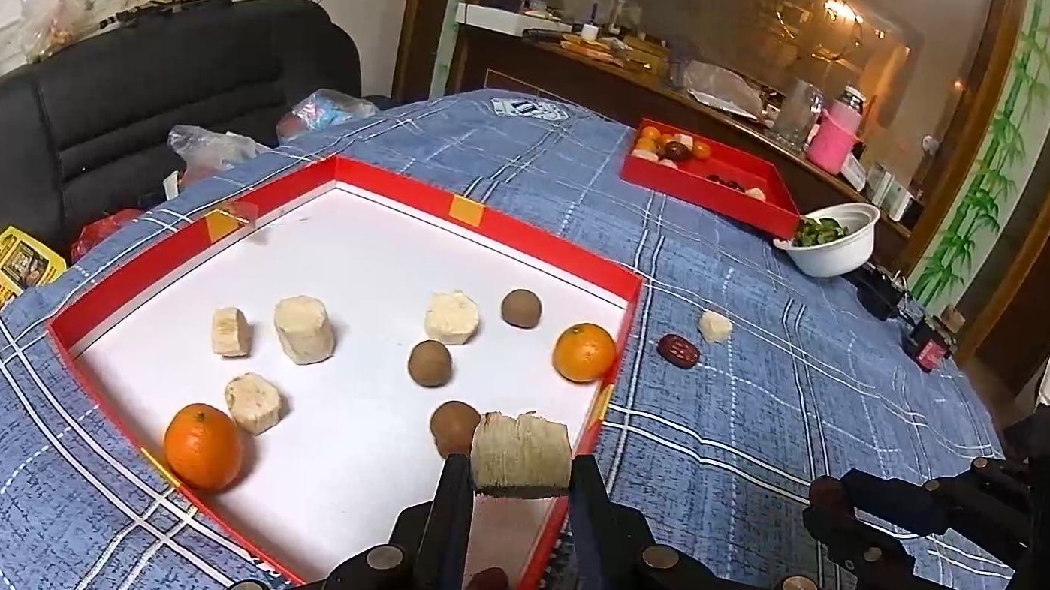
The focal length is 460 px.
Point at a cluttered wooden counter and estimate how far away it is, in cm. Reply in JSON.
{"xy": [659, 66], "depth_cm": 88.1}
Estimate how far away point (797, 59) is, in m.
0.74
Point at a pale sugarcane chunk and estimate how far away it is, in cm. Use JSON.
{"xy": [520, 449], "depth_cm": 10.8}
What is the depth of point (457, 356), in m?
0.24
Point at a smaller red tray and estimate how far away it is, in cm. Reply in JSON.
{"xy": [755, 198], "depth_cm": 48.1}
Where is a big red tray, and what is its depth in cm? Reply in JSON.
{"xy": [485, 218], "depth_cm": 32.3}
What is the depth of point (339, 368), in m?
0.22
